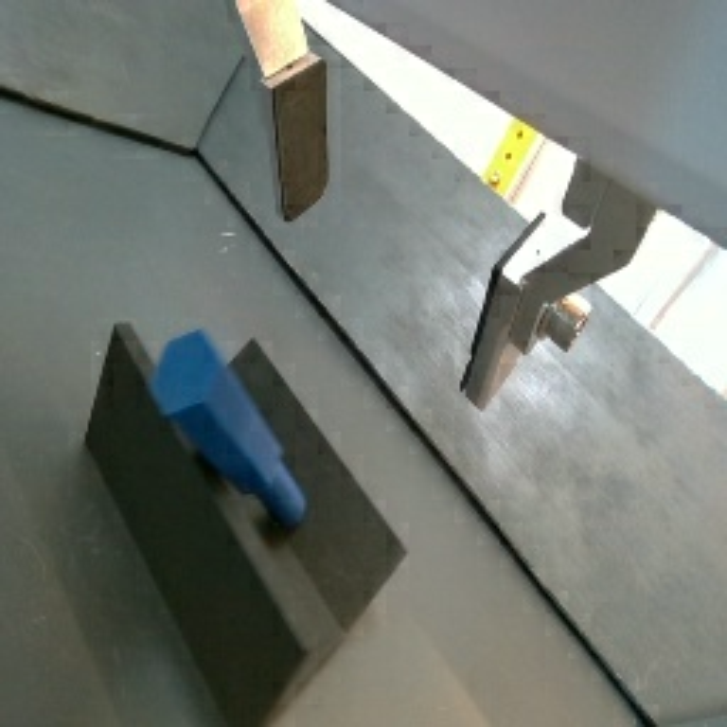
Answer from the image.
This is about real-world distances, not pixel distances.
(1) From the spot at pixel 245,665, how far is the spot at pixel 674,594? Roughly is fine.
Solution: The spot at pixel 245,665 and the spot at pixel 674,594 sit about 31 centimetres from each other.
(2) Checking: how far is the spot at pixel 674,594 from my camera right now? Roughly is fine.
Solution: The spot at pixel 674,594 appears at a camera distance of 31 centimetres.
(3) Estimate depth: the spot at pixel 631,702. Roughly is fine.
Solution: In this image, the depth of the spot at pixel 631,702 is roughly 30 centimetres.
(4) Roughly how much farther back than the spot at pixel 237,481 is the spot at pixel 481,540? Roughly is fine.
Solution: The additional distance from the camera to the spot at pixel 481,540, beyond the spot at pixel 237,481, is 16 centimetres.
